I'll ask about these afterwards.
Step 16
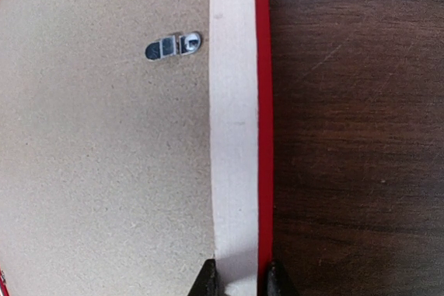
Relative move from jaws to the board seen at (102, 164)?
Left: 7.4 centimetres, up: 2.1 centimetres and forward: 4.2 centimetres

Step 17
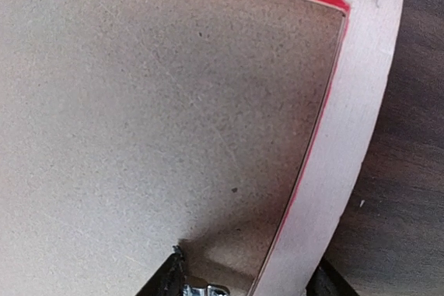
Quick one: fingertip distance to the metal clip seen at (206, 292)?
About 2.4 centimetres

